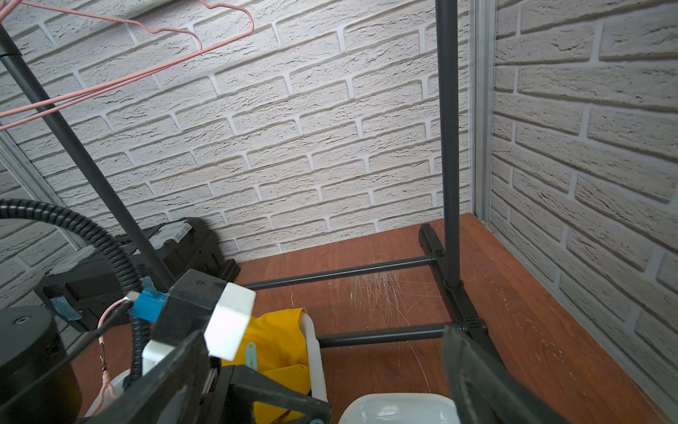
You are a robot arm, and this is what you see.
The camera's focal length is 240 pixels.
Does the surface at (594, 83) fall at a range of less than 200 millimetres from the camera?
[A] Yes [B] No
B
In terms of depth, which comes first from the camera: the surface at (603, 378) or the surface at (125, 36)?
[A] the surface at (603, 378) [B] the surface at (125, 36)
A
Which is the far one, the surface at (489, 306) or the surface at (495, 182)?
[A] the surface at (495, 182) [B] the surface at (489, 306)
A
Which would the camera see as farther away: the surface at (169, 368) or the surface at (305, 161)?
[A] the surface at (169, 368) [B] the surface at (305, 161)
B
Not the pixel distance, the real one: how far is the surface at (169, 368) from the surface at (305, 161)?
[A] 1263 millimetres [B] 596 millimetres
B
